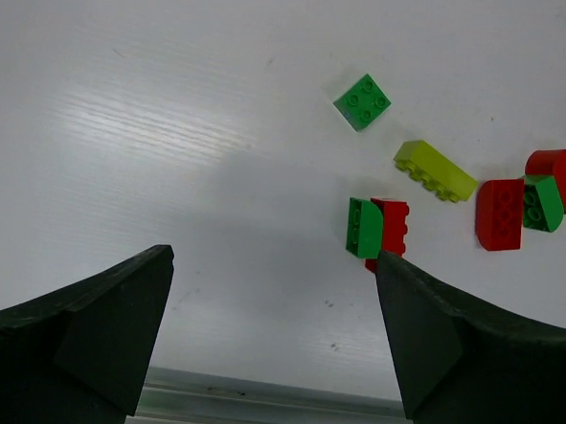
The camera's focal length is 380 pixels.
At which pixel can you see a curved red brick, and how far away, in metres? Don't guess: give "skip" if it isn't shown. (557, 178), 0.319 meters
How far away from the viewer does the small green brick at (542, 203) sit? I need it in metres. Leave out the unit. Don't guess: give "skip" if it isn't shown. 0.319
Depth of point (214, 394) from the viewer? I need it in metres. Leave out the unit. 0.333
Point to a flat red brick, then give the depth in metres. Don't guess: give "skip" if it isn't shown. (500, 215), 0.328 meters
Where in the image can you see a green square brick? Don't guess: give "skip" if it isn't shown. (364, 101)
